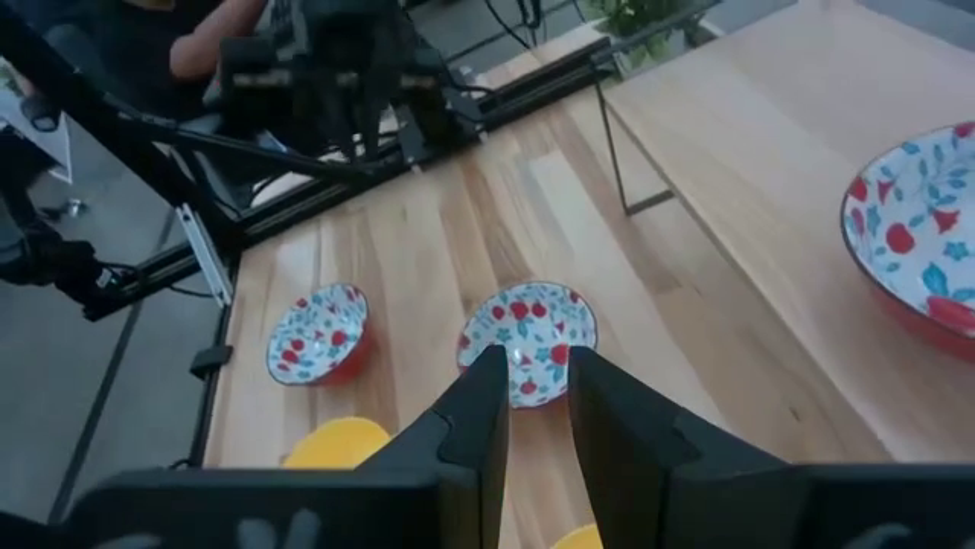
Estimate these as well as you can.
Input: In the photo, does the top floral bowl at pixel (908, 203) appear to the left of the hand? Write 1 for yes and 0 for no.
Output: 0
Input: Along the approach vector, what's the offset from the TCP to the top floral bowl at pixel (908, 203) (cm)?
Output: 12.9 cm
